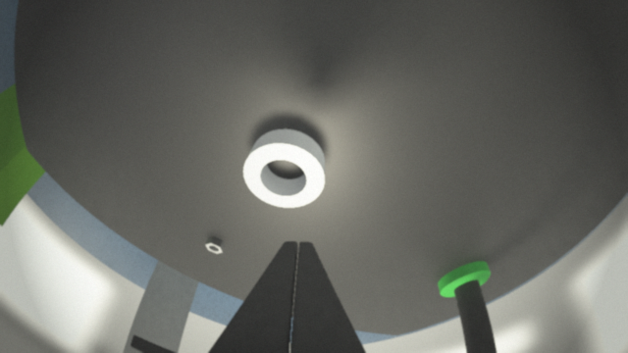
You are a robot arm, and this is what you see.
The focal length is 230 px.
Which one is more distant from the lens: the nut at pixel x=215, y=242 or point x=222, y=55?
The nut at pixel x=215, y=242

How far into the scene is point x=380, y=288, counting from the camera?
30 centimeters

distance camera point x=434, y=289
32 centimeters

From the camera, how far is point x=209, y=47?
11 centimeters

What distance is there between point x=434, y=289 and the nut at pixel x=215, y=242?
35 centimeters

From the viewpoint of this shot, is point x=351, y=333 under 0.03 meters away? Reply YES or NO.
NO

